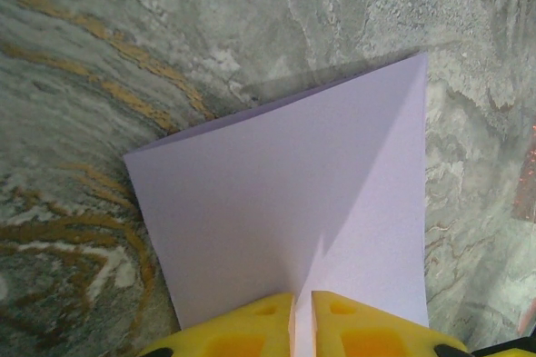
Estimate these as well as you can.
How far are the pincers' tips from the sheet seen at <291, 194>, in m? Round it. 0.03m
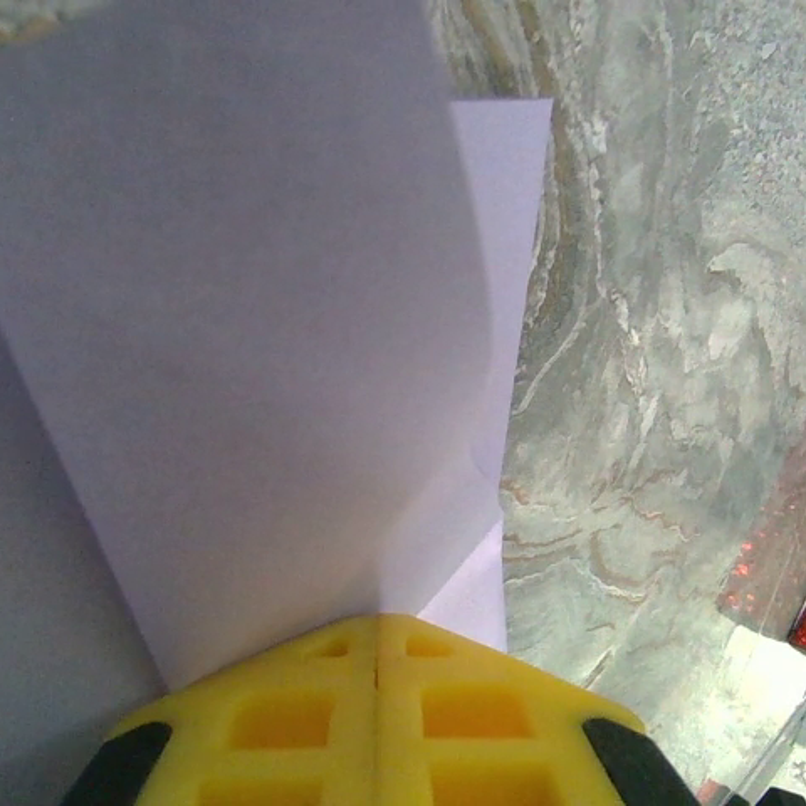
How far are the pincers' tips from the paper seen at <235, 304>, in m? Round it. 0.06m
